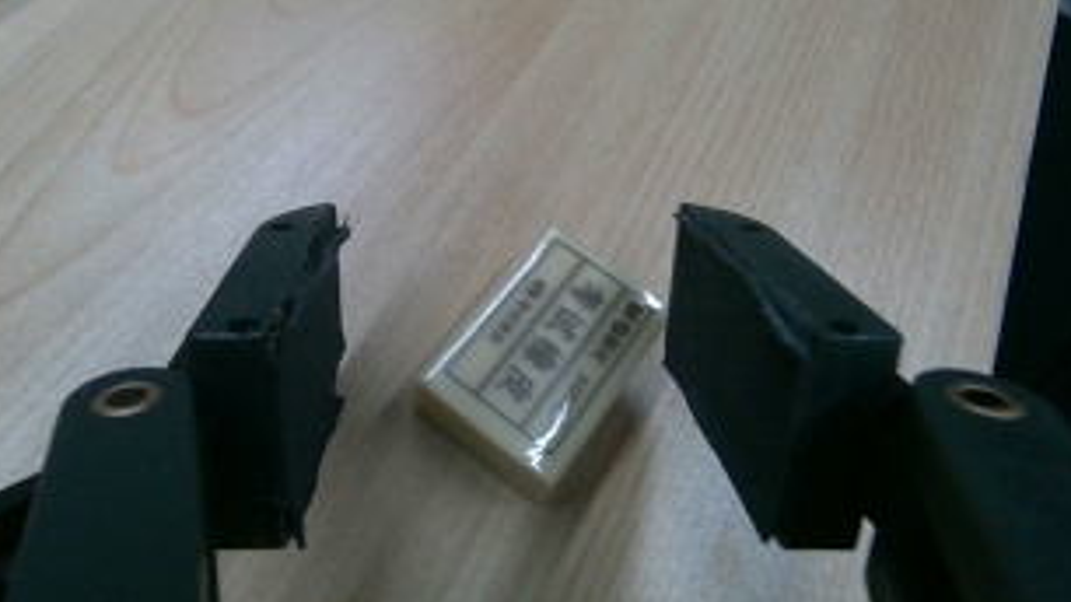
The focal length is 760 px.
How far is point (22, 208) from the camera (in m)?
0.123
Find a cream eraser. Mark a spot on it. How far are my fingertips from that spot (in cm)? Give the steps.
Where the fingertips would meet: pixel (499, 271), depth: about 11.4 cm
Cream eraser: pixel (523, 383), depth: about 10.3 cm
Ahead = object depth - fingertip depth = 10.3 - 11.4 = -1.1 cm
Right of the fingertips: about 0.2 cm
Down from the fingertips: about 1.5 cm
Total distance = sqrt(ahead^2 + right^2 + down^2) = sqrt((-1.1)^2 + 0.2^2 + 1.5^2) = 1.9 cm
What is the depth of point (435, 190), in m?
0.132
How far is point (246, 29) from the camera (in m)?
0.147
